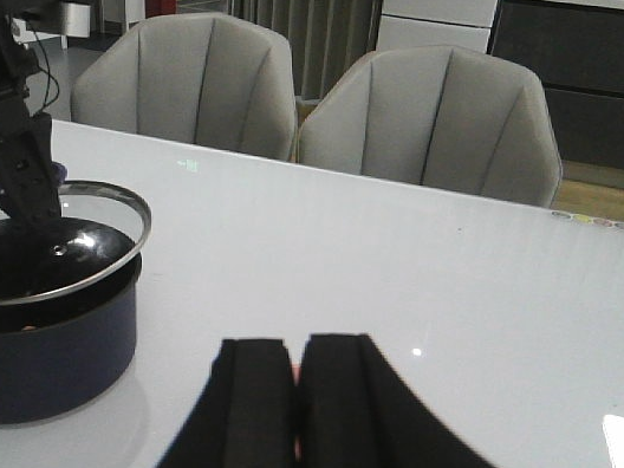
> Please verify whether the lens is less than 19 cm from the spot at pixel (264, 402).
Yes.
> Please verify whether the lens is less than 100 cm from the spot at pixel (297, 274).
Yes.
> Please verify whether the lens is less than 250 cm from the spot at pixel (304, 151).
Yes.
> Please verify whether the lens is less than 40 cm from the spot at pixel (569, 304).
No.
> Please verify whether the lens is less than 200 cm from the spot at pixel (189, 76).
Yes.
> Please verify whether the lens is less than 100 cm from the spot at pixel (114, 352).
Yes.
